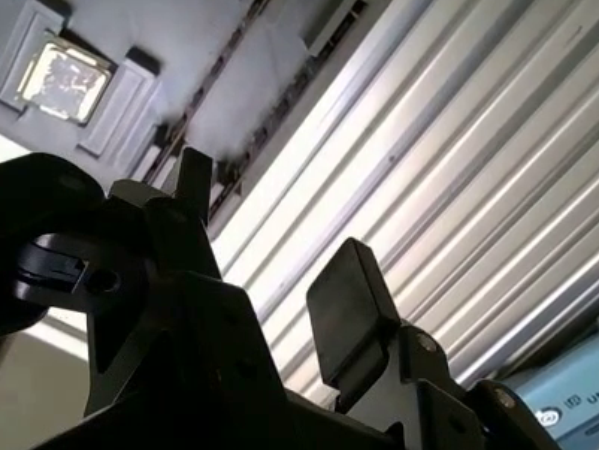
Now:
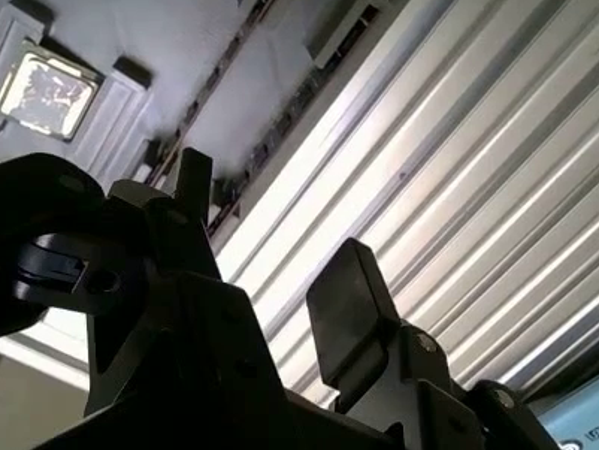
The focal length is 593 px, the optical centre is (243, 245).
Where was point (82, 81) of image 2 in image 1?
[98, 69]
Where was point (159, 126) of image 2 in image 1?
[166, 111]
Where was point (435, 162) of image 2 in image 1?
[422, 145]
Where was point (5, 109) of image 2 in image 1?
[26, 95]
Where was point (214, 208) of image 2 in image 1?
[217, 187]
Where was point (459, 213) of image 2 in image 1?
[445, 193]
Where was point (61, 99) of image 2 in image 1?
[78, 86]
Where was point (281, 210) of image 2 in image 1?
[280, 190]
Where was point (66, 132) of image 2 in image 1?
[82, 116]
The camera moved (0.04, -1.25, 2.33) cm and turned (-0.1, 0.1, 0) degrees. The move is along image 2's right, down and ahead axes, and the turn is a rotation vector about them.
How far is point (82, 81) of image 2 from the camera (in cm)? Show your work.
Match in image 1: (98, 69)
Lens distortion: small
Corrected for the turn = (98, 69) rotated by (0.1, -0.1, 0) degrees = (97, 68)
Shift in x = 97 - 82 = 15 px
Pixels from centre = 97 - 243 = -146 px
Depth = (focal length * move right - pixels from centre * move ahead) / shift = (593 * 0.04 - (-146) * 2.33) / 15 = (23.72 - (-340.18)) / 15 = 363.9 / 15 = 24.3 cm
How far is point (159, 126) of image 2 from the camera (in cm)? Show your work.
Match in image 1: (166, 111)
Lens distortion: small
Corrected for the turn = (166, 111) rotated by (0.1, -0.1, 0) degrees = (165, 110)
Shift in y = 110 - 126 = -16 px
Pixels from centre = 110 - 245 = -135 px
Depth = (focal length * move down - pixels from centre * move ahead) / shift = (593 * (-1.25) - (-135) * 2.33) / (-16) = (-741.25 - (-314.55)) / (-16) = -426.7 / (-16) = 26.7 cm
